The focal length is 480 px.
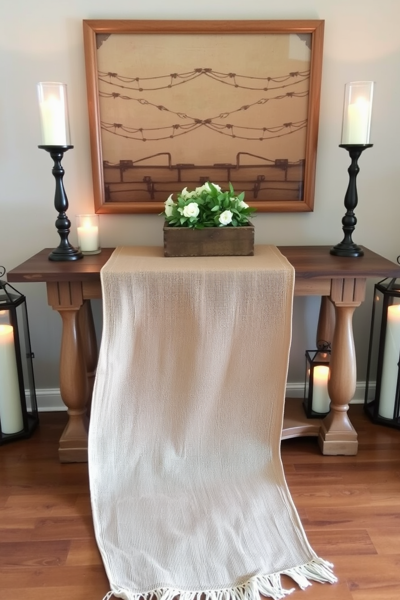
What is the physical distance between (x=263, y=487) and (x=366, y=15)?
1811 millimetres

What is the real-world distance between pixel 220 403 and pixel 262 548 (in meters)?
0.48

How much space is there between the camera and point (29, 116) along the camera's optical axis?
74.8 inches

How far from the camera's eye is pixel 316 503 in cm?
162

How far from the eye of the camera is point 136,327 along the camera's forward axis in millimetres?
1631

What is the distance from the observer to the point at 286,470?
1800 mm

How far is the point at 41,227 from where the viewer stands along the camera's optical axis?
203 cm

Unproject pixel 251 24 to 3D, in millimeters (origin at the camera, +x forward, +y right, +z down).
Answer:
(1819, 196, -1046)

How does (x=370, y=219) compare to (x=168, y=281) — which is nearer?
(x=168, y=281)

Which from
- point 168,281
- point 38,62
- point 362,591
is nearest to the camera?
point 362,591

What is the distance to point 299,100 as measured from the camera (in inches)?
75.5

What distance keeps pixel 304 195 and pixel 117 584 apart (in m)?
1.54

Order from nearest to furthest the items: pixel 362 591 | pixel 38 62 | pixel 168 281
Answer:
pixel 362 591, pixel 168 281, pixel 38 62

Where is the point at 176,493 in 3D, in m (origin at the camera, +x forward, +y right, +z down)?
(1.62, -0.08, 0.65)

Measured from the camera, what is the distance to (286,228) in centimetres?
207

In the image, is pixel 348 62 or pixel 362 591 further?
pixel 348 62

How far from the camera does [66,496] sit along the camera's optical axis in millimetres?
1664

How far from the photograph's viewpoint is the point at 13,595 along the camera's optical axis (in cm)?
129

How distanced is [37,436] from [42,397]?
0.24 metres

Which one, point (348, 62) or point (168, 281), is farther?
point (348, 62)

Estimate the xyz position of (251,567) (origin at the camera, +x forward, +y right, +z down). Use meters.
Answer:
(1.34, 0.14, 0.74)

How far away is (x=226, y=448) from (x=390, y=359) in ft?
2.58

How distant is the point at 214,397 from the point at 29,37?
1.53 meters
